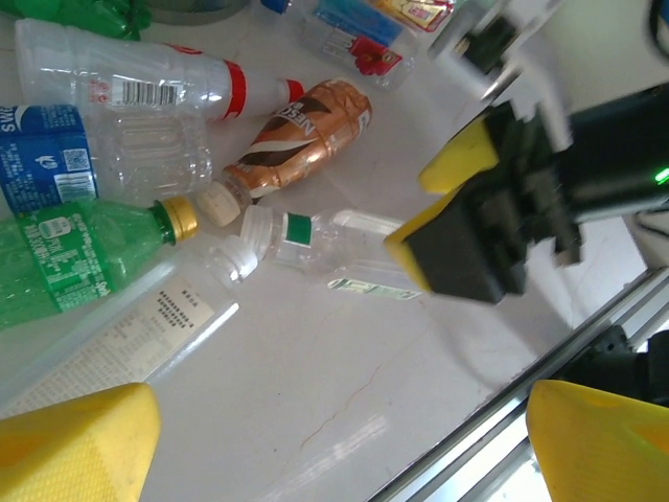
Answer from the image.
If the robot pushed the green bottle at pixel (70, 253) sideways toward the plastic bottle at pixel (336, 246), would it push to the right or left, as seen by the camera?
right
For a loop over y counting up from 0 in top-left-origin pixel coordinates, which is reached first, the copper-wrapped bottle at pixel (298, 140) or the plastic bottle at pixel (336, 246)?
the copper-wrapped bottle
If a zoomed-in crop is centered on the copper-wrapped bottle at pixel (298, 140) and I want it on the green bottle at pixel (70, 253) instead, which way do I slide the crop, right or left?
left
